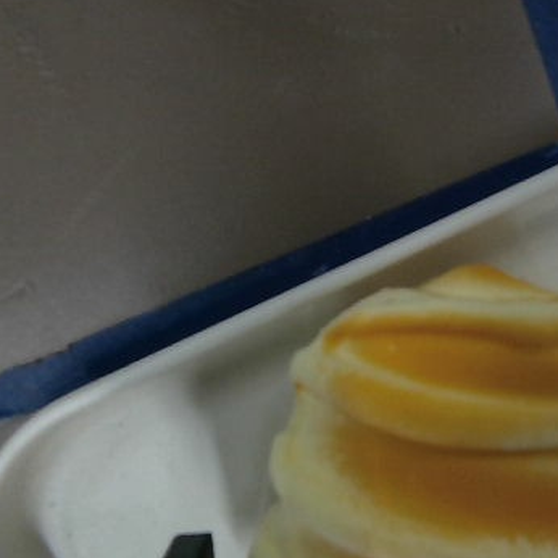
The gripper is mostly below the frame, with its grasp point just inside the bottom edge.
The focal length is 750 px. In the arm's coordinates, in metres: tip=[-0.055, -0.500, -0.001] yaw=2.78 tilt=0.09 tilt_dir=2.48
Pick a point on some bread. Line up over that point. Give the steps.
Bread: pixel (455, 436)
Where the gripper would land: (430, 537)
Gap right in the image: about -0.002 m
Gap up in the image: about 0.039 m
Image right, in the arm's axes = (cos(yaw), sin(yaw)) = (cos(2.78), sin(2.78)) = (-0.935, 0.354)
Image up, in the arm's axes = (-sin(yaw), cos(yaw)) = (-0.354, -0.935)
Move = gap right * image right + gap up * image up = -0.002 * (-0.935, 0.354) + 0.039 * (-0.354, -0.935) = (-0.012, -0.037) m
New position = tip + move = (-0.055, -0.500) + (-0.012, -0.037) = (-0.067, -0.537) m
Length of the move = sqrt((-0.012)^2 + (-0.037)^2) = 0.039 m
Lined up to begin with (within 0.02 m)? 0.039 >= 0.02, so no
